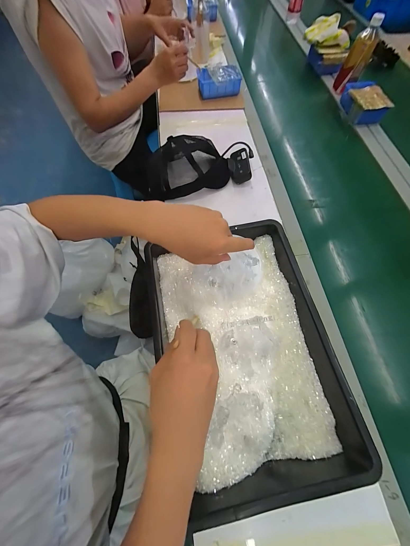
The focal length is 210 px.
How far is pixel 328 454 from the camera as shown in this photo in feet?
1.030

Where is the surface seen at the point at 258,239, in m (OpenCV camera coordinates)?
(0.115, -0.071, 0.450)

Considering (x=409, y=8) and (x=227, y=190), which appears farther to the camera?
(x=409, y=8)

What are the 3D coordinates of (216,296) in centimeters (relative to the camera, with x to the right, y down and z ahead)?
(2.2, 4.5, 40.6)

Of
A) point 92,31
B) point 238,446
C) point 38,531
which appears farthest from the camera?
point 92,31

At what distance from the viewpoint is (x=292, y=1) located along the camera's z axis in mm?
924

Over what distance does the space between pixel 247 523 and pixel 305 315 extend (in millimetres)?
328

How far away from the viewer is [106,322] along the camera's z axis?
90.8cm

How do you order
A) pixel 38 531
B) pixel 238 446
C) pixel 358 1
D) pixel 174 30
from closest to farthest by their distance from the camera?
pixel 38 531 < pixel 238 446 < pixel 174 30 < pixel 358 1

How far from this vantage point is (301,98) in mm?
908

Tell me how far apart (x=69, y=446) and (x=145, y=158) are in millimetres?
929

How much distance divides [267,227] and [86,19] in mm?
732

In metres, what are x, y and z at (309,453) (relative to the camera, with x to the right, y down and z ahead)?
(0.158, 0.273, 0.319)

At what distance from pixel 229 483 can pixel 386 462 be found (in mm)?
271

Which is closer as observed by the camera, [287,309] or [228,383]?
[228,383]

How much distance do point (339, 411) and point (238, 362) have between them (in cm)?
17.2

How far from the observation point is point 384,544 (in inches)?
11.93

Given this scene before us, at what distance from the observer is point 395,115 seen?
103.5 cm

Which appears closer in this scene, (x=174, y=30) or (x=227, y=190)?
(x=227, y=190)

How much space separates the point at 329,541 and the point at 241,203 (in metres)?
0.659

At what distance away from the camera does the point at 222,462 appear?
0.307 meters

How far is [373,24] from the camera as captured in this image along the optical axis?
2.061 ft

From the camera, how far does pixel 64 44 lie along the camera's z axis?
54.5cm
